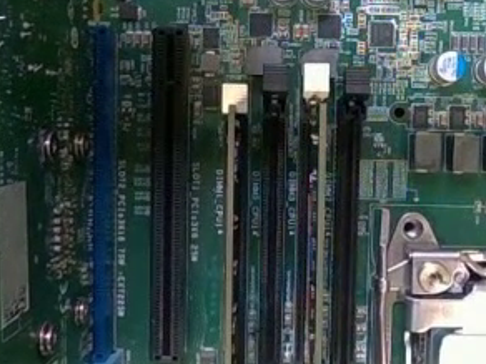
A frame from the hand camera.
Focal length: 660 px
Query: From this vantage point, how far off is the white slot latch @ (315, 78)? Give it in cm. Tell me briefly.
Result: It's 16.2 centimetres away.
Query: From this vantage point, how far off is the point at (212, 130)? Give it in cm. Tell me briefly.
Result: It's 18.3 centimetres away.
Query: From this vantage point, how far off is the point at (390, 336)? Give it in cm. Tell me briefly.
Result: It's 18.1 centimetres away.
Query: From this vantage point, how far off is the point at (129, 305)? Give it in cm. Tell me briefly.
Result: It's 18.5 centimetres away.
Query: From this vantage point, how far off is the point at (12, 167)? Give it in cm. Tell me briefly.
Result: It's 12.3 centimetres away.
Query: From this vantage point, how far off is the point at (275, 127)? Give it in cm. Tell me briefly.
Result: It's 17.5 centimetres away.
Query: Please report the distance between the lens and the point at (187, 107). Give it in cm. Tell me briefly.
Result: About 18.0 centimetres.
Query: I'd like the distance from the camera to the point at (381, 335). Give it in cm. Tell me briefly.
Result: The depth is 18.2 centimetres.
